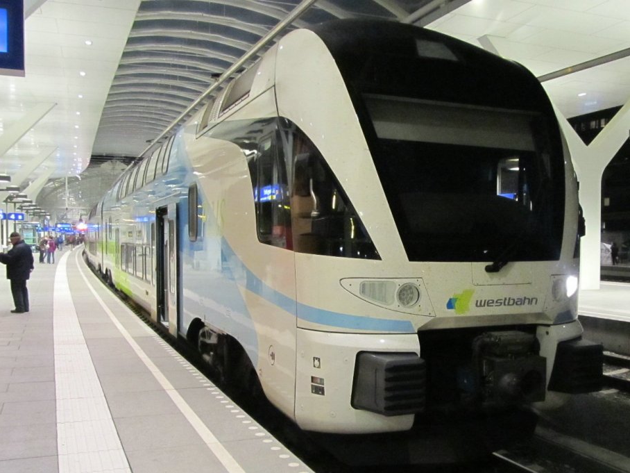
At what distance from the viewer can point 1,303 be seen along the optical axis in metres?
13.3

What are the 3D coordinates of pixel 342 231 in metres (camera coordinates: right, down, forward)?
(0.18, -0.03, 3.76)

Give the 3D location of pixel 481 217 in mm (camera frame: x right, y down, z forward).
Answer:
(1187, -139, 4172)

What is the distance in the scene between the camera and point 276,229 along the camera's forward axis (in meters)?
4.18

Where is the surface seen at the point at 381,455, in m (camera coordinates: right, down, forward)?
(0.47, 1.54, 4.13)

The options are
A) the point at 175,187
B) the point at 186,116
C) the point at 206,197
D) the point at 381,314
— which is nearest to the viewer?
the point at 381,314

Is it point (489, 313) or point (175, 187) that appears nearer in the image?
point (489, 313)

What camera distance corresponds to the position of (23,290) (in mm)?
11555

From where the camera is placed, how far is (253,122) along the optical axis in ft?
15.4

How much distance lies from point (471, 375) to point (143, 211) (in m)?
8.02

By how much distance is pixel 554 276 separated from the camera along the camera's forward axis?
4.38 metres

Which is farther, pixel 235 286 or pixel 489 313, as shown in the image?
pixel 235 286

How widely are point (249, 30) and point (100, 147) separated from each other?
29.9 meters

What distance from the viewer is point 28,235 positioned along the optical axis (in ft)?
152

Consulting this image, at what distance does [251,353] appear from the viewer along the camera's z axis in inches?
187

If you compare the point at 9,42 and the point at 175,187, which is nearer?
the point at 9,42

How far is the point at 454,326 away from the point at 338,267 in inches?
37.2

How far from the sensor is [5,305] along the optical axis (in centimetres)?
1291

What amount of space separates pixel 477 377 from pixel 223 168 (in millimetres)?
2940

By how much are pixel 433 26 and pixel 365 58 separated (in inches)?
353

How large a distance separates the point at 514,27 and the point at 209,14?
7884 millimetres

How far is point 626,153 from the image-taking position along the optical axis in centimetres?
5273

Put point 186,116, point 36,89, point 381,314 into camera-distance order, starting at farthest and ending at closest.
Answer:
point 186,116 > point 36,89 > point 381,314
